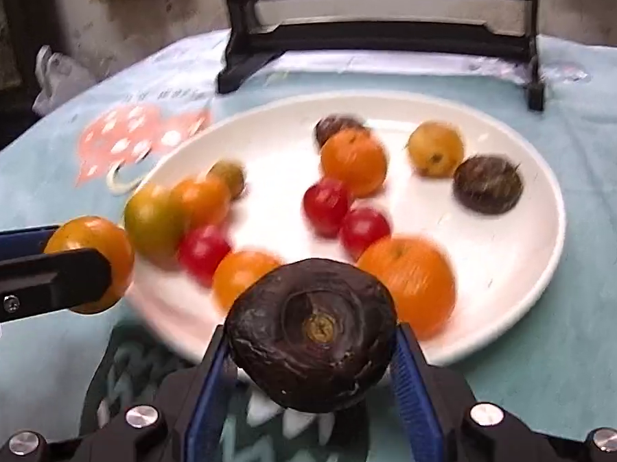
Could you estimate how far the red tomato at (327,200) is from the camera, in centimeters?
Depth: 23 centimeters.
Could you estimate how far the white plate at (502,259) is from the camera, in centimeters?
Depth: 21 centimeters.
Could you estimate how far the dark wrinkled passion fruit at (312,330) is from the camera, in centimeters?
Depth: 11 centimeters.
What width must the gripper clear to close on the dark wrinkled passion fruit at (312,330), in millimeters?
Maybe 44 millimeters.
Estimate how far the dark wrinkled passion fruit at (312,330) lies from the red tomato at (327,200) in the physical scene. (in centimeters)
It comes to 13 centimeters.
